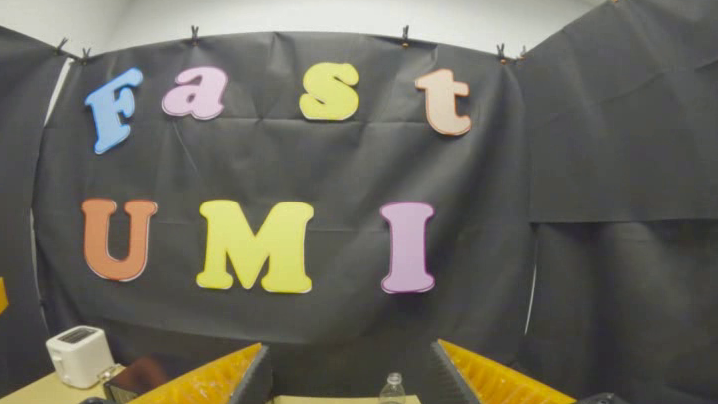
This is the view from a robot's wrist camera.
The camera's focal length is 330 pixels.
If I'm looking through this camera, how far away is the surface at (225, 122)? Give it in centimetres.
92.8 cm

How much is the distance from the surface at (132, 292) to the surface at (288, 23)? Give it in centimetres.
123.6 cm

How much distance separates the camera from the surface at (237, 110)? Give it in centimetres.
94.0 cm

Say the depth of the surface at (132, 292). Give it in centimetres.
80.6 cm

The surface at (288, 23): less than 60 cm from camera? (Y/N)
N

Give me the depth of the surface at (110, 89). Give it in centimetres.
85.7 cm

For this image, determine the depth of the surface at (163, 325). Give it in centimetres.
80.5 cm

